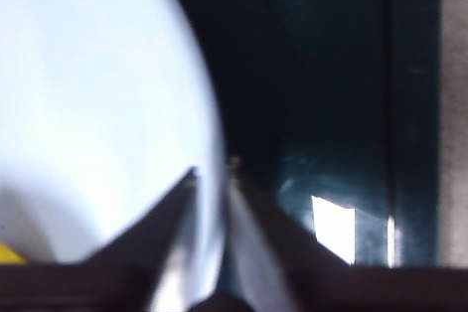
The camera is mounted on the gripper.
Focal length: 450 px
Q: Would the black tray at pixel column 335, row 53 mostly fit inside a crop of the image's right half?
A: Yes
Q: Would pulling the light blue plate at pixel column 38, row 53 to the right bring it closer to the centre of the photo?
A: Yes
